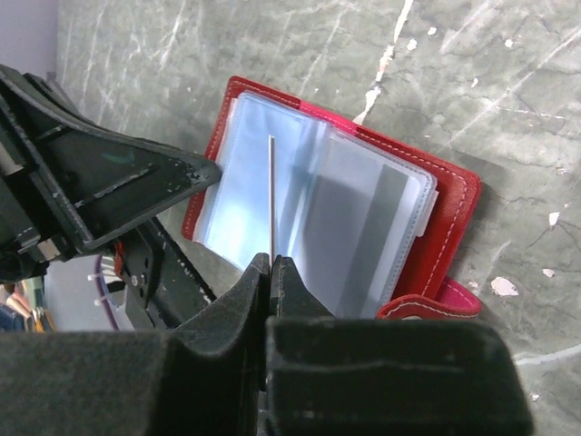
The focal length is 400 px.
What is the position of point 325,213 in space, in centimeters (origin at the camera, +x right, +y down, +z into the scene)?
(1.6, -0.2, 18.4)

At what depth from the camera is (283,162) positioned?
200 mm

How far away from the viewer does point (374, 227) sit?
0.16m

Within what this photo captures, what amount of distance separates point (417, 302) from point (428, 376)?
109 mm

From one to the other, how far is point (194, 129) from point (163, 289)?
0.470ft

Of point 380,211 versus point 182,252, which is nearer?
point 380,211

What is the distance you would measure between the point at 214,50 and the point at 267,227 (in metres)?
0.12

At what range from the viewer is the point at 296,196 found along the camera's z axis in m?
0.20

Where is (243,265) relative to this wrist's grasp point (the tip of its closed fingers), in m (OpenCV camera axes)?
(-0.021, 0.009, 0.073)

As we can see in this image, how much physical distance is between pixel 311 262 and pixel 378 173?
0.06 metres

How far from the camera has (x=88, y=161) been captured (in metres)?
0.21

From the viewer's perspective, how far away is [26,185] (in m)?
0.20

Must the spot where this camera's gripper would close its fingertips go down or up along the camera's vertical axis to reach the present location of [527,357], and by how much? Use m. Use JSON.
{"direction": "down", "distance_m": 0.030}

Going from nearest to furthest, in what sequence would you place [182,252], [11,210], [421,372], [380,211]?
[421,372] < [380,211] < [11,210] < [182,252]

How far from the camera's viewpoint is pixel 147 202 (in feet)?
0.74

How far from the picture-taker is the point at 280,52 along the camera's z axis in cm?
20.6

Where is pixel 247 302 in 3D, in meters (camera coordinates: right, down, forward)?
(-0.010, 0.021, 0.096)

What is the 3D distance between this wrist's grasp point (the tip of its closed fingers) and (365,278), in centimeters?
4.3

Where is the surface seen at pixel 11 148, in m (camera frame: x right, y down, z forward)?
(-0.134, -0.033, 0.188)

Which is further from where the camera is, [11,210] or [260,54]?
[260,54]

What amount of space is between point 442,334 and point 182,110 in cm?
28.7

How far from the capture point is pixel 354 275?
17.4 cm

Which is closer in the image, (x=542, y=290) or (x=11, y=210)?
(x=542, y=290)

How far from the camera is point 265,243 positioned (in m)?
0.21

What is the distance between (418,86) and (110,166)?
0.538 feet

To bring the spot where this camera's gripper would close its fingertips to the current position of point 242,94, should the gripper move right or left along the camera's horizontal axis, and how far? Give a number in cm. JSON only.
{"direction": "left", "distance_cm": 2.1}

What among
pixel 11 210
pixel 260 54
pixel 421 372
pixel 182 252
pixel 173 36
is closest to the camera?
pixel 421 372
